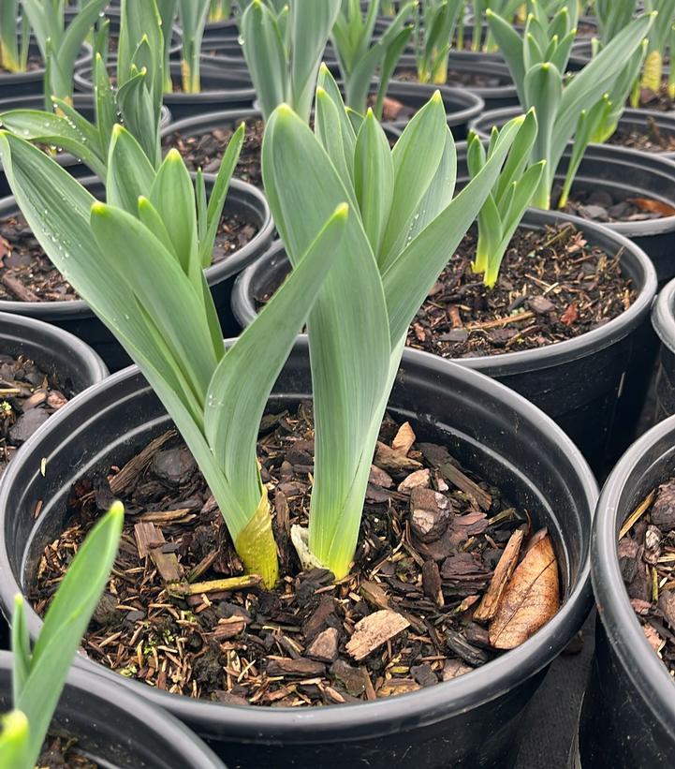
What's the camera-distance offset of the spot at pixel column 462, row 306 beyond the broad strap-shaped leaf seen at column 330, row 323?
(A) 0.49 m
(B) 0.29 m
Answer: B
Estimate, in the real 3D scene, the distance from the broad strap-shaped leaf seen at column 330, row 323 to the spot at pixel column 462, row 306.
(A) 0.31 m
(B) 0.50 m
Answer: A
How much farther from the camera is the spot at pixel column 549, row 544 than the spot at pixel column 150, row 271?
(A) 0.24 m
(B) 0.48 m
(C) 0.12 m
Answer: C
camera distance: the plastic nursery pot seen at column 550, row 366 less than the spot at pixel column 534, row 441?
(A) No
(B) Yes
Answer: A
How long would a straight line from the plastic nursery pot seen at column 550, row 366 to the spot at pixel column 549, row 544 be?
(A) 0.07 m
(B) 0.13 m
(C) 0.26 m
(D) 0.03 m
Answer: B
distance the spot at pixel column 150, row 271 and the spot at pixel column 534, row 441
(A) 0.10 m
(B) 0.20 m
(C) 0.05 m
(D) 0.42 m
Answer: B
